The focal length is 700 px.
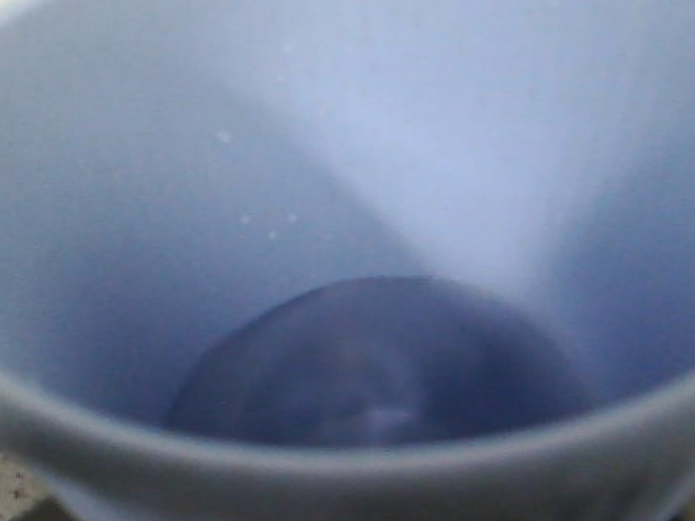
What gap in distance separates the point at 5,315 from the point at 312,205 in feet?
0.190

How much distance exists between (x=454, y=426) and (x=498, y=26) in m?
0.077

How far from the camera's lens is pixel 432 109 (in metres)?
0.117

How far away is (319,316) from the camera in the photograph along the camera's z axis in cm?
14.4

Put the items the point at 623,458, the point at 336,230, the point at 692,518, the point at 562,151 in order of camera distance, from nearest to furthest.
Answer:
the point at 623,458 < the point at 692,518 < the point at 562,151 < the point at 336,230

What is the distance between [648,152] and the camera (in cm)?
9.8

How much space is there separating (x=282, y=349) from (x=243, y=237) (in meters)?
0.028

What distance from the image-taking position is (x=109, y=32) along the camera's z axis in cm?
9.7

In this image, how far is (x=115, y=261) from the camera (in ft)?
0.344

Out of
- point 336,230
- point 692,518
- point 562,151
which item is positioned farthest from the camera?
point 336,230

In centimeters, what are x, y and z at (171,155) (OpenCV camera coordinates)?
(-2.7, -1.6, 10.9)

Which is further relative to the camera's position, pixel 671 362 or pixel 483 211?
pixel 483 211

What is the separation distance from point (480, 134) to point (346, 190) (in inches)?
1.02

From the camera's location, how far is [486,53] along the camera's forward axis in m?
0.110

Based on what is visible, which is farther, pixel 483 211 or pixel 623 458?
pixel 483 211

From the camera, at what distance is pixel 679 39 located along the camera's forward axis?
0.091 metres

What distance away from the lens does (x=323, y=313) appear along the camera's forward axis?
14.4cm

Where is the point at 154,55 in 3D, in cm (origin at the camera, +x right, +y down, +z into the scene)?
(-2.7, -2.9, 10.2)

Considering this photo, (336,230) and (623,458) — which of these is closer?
(623,458)

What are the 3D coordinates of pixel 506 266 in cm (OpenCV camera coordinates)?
(2.9, 0.1, 12.9)

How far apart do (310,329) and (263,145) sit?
0.138 feet

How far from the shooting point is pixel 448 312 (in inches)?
5.61

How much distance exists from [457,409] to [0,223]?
0.090 metres
